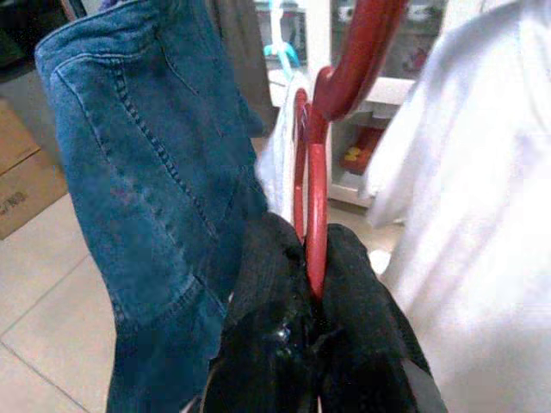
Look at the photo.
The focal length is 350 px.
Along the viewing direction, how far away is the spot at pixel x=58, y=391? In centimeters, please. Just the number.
87.7
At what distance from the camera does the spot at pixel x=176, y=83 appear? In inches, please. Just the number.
12.3
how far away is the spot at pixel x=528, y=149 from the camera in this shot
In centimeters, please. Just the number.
22.1
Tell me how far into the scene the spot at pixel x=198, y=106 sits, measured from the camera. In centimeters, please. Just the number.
34.8
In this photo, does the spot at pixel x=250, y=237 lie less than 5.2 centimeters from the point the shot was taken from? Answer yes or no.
No
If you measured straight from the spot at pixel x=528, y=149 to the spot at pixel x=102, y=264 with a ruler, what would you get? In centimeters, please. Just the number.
29.9
